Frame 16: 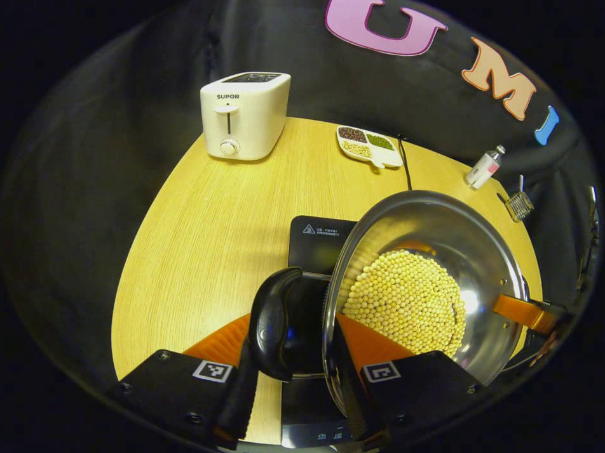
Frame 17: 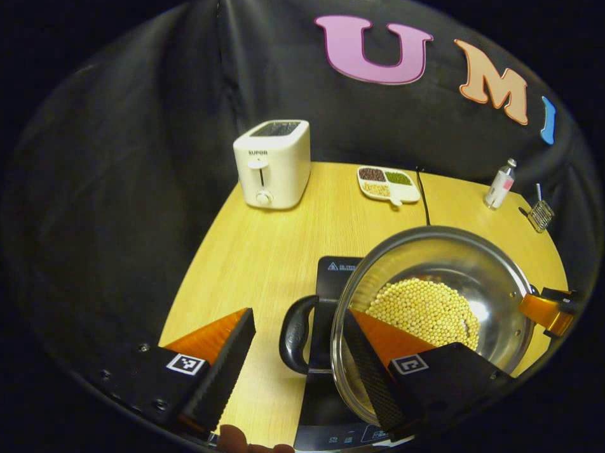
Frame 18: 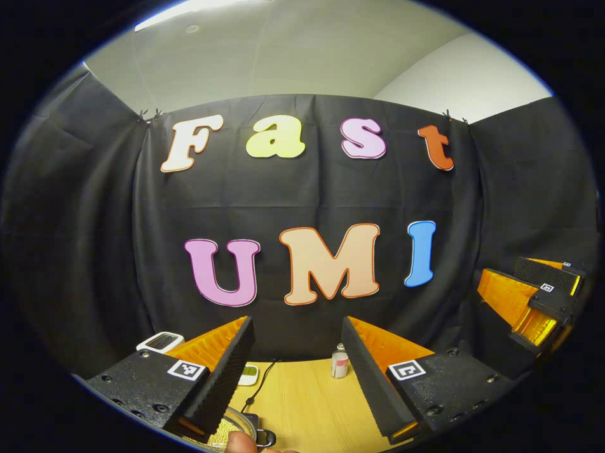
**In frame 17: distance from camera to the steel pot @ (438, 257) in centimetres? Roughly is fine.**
22

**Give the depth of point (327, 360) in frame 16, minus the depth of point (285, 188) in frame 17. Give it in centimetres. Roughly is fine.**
-30

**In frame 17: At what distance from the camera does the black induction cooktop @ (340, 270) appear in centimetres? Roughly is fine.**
26

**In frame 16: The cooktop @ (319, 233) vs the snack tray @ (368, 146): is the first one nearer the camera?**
yes

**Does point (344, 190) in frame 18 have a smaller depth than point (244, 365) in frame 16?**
no

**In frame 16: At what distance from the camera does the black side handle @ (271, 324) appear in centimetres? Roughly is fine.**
10

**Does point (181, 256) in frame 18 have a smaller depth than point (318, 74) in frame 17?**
no

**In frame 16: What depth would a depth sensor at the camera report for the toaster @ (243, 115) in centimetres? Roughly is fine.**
25

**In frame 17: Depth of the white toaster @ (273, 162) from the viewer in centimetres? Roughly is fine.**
34

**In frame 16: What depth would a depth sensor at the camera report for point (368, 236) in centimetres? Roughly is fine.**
18

